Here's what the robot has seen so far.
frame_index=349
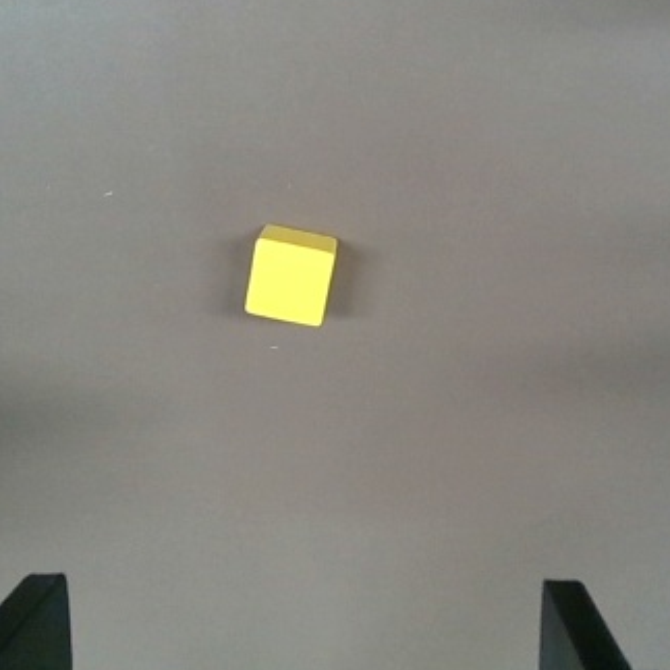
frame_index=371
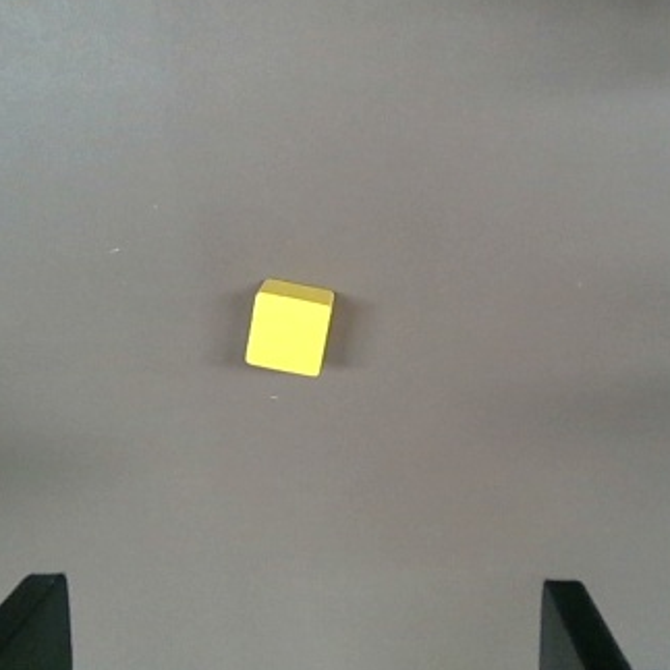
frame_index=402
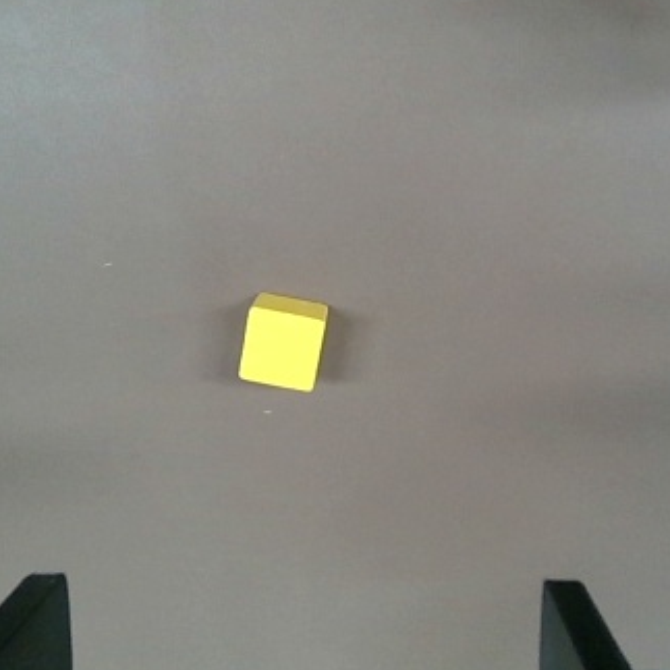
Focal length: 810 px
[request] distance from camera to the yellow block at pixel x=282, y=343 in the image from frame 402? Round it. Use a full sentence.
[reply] The depth of the yellow block at pixel x=282, y=343 in the image from frame 402 is 52 centimetres.
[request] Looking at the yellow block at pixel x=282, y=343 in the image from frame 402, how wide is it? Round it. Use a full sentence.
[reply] The width of the yellow block at pixel x=282, y=343 in the image from frame 402 is 5 centimetres.
